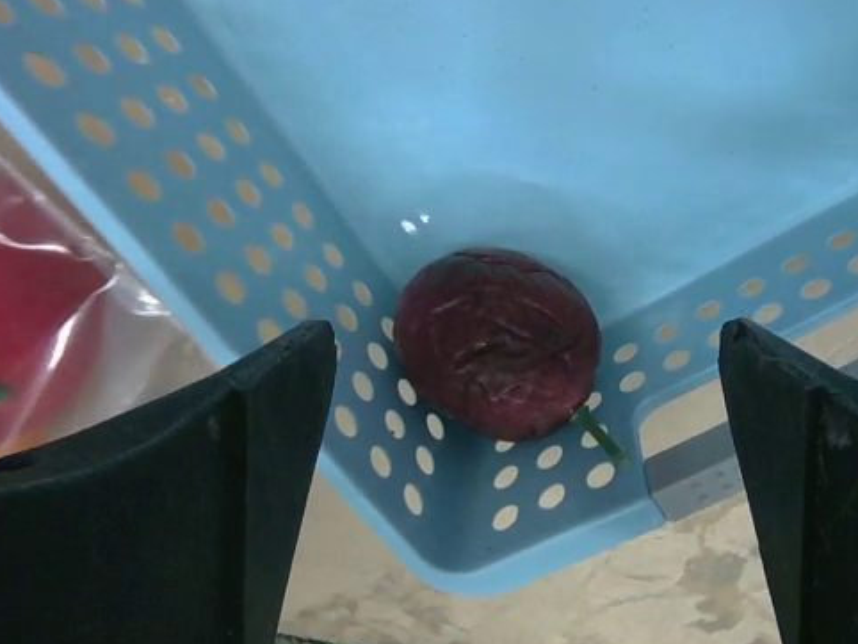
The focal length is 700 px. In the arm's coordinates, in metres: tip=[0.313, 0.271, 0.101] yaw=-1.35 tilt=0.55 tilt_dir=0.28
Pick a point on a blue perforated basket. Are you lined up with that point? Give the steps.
Blue perforated basket: pixel (164, 128)
Going straight down, the gripper lands at: (534, 251)
Error right in the picture ~ -0.090 m
Error up in the picture ~ 0.039 m
Picture right, in the arm's axes = (cos(yaw), sin(yaw)) = (cos(-1.35), sin(-1.35)) = (0.219, -0.976)
Picture up, in the arm's axes = (-sin(yaw), cos(yaw)) = (0.976, 0.219)
Move = error right * picture right + error up * picture up = -0.090 * (0.219, -0.976) + 0.039 * (0.976, 0.219) = (0.018, 0.096) m
Goal = tip + move = (0.313, 0.271) + (0.018, 0.096) = (0.331, 0.367) m
Distance to move = sqrt(0.018**2 + 0.096**2) = 0.098 m
Lined up (within 0.02 m)? 0.098 >= 0.02, so no
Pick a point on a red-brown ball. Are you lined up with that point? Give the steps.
Red-brown ball: pixel (497, 338)
Going straight down, the gripper lands at: (534, 251)
Error right in the picture ~ -0.009 m
Error up in the picture ~ -0.015 m
Picture right, in the arm's axes = (cos(yaw), sin(yaw)) = (cos(-1.35), sin(-1.35)) = (0.219, -0.976)
Picture up, in the arm's axes = (-sin(yaw), cos(yaw)) = (0.976, 0.219)
Move = error right * picture right + error up * picture up = -0.009 * (0.219, -0.976) + (-0.015) * (0.976, 0.219) = (-0.017, 0.005) m
Goal = tip + move = (0.313, 0.271) + (-0.017, 0.005) = (0.296, 0.276) m
Distance to move = sqrt((-0.017)**2 + 0.005**2) = 0.018 m
Lined up (within 0.02 m)? 0.018 < 0.02, so yes
